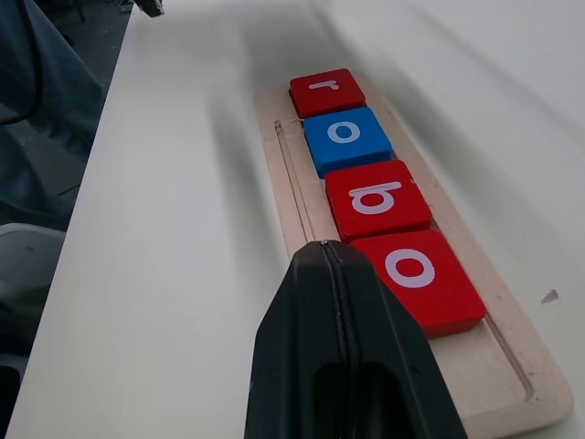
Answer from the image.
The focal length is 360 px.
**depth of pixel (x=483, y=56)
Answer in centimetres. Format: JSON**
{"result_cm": 21.0}

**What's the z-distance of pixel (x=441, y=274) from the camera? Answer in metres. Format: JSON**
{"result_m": 0.110}

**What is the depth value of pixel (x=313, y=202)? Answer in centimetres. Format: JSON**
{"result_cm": 14.5}

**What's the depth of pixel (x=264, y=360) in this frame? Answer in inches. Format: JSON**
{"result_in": 2.4}

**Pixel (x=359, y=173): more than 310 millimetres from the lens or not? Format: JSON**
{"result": false}

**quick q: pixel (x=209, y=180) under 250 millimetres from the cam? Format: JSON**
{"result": true}

